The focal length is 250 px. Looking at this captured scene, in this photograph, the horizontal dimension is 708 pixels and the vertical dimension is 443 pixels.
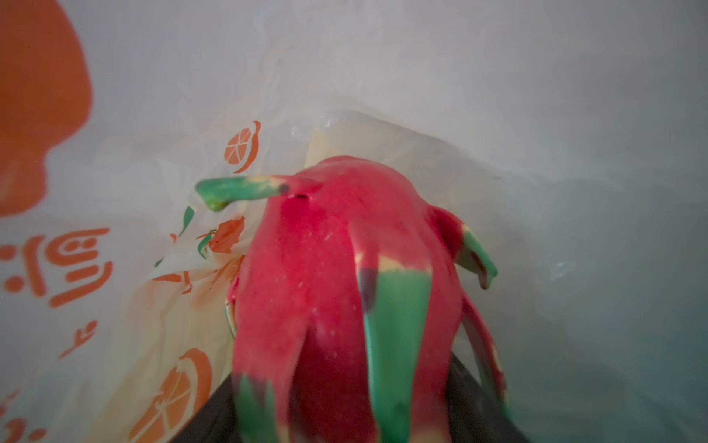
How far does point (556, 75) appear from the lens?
0.177 meters

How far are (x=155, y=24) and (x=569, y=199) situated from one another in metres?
0.505

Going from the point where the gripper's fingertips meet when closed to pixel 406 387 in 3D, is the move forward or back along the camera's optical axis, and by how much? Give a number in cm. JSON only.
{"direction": "back", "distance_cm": 3.9}

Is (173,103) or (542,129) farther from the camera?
(173,103)

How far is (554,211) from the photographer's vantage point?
161 millimetres

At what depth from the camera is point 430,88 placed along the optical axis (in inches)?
7.91

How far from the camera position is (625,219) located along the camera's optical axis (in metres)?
0.150

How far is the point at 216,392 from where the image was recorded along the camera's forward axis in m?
0.062

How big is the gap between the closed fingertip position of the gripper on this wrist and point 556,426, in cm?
14.1

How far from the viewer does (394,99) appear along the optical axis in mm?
207

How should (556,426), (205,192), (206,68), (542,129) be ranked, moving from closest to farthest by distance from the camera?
1. (205,192)
2. (556,426)
3. (542,129)
4. (206,68)

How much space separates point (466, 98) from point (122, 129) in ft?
1.241

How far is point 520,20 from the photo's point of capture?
0.191 meters

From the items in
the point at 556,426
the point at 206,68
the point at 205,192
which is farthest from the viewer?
the point at 206,68

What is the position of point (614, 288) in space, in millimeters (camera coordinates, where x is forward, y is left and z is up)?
(145, -157, -38)

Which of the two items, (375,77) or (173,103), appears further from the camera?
(173,103)

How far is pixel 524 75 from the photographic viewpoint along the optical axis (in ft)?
0.600

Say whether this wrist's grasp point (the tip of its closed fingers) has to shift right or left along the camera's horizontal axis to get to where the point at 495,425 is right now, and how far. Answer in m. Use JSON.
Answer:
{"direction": "right", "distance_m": 0.031}

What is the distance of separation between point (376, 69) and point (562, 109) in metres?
0.142

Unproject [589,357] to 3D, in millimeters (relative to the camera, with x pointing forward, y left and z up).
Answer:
(143, -140, -75)

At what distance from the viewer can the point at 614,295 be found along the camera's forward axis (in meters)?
0.145

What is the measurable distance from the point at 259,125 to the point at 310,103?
2.18 inches

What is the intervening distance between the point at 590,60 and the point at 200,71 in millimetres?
355

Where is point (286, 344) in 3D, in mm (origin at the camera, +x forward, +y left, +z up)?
(59, 15, -28)

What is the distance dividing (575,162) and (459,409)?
0.179 m

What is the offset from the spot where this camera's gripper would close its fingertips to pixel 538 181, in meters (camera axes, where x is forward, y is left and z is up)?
(0.073, -0.129, 0.075)
